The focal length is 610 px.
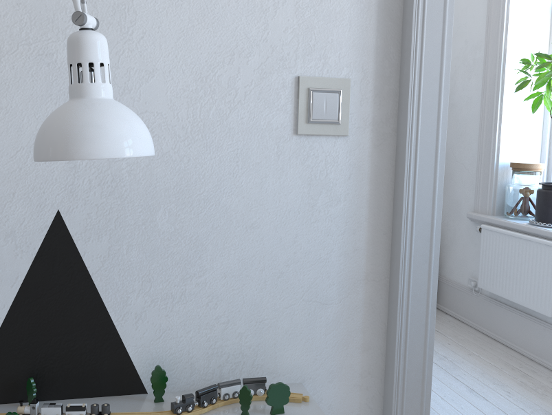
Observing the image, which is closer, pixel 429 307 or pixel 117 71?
pixel 117 71

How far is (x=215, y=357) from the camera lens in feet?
4.53

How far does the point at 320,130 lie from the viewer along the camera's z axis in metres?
1.38

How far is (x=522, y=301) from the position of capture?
11.3ft

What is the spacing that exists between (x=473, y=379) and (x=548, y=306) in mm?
569

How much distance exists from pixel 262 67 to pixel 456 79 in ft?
10.6

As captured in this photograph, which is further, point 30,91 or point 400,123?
point 400,123

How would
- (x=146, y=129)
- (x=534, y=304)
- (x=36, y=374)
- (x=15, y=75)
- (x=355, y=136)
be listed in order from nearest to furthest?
(x=146, y=129) < (x=15, y=75) < (x=36, y=374) < (x=355, y=136) < (x=534, y=304)

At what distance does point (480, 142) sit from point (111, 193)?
10.4 ft

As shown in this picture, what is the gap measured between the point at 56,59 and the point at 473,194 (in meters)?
3.33

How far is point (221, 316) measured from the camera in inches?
54.1

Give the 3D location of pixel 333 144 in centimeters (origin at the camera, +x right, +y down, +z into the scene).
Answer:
(13, -14, 139)

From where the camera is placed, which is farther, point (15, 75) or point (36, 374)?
point (36, 374)

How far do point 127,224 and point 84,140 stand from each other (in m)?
0.39

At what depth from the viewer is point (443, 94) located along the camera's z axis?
140 cm

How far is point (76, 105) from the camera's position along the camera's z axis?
0.97m

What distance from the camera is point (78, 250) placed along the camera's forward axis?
4.18ft

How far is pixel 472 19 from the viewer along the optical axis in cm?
404

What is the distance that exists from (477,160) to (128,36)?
3158mm

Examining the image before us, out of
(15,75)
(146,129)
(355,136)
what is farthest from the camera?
(355,136)

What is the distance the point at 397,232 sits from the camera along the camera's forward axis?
1428 millimetres

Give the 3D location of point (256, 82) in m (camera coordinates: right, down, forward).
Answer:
(-0.04, -0.27, 1.33)

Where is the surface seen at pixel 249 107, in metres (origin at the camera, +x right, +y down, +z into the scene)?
(-0.06, -0.22, 1.33)
